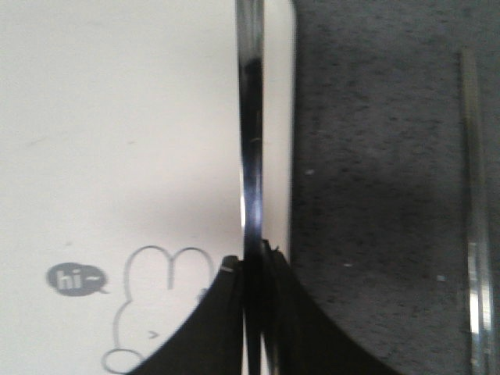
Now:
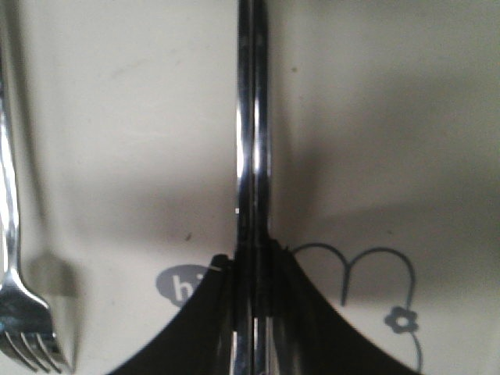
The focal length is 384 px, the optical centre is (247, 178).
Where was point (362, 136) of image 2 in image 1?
[174, 179]
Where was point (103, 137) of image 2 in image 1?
[23, 179]
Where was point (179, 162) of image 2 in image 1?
[67, 194]
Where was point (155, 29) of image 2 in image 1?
[59, 121]
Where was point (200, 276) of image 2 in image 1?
[76, 270]
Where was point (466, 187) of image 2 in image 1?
[234, 208]
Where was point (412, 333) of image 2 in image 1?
hidden
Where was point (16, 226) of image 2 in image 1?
out of view
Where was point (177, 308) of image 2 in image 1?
[60, 295]
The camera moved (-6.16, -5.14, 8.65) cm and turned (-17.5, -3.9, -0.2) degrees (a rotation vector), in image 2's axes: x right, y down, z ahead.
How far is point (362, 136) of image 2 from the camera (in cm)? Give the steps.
Match in image 1: (174, 179)
Lens distortion: small
Without the rotation = (174, 179) rotated by (17.5, 3.9, 0.2) degrees = (198, 58)
Parallax in x = 198 - 362 = -164 px
Pixels from centre = 198 - 247 = -49 px
Depth = (focal length * move right - pixels from centre * move ahead) / parallax = (384 * (-6.16) - (-49) * 8.65) / (-164) = (-2365.44 - (-423.85)) / (-164) = -1941.59 / (-164) = 11.8 cm
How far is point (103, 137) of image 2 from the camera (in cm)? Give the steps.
Match in image 1: (23, 179)
Lens distortion: small
Without the rotation = (23, 179) rotated by (17.5, 3.9, 0.2) degrees = (48, 59)
Parallax in y = 59 - 137 = -78 px
Pixels from centre = 59 - 178 = -119 px
Depth = (focal length * move down - pixels from centre * move ahead) / parallax = (384 * (-5.14) - (-119) * 8.65) / (-78) = (-1973.76 - (-1029.35)) / (-78) = -944.41 / (-78) = 12.1 cm
